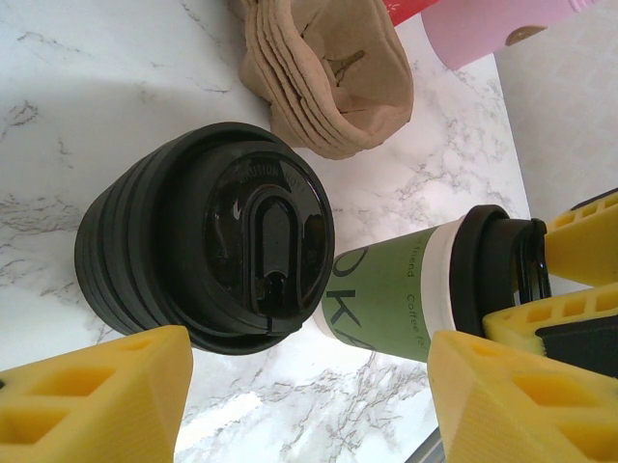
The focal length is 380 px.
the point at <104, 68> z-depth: 0.190m
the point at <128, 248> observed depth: 0.117m
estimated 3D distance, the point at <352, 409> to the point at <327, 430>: 0.027m
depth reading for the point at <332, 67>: 0.262m
